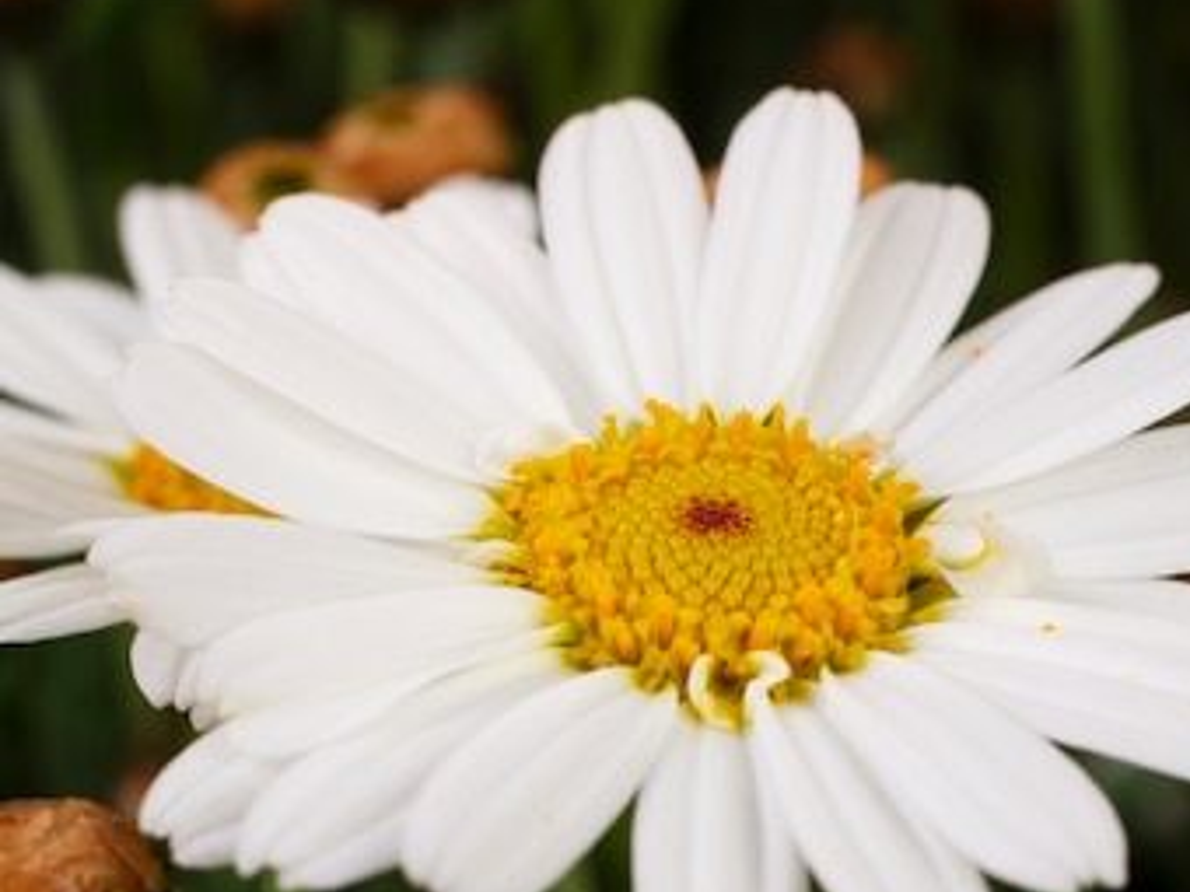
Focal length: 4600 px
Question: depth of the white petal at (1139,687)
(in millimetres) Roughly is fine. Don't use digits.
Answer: One hundred seventy-eight millimetres

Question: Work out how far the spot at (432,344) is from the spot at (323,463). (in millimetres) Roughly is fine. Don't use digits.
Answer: Ten millimetres

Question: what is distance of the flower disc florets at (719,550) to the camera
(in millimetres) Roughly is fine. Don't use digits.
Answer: One hundred ninety-six millimetres

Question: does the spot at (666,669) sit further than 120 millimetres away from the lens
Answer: Yep

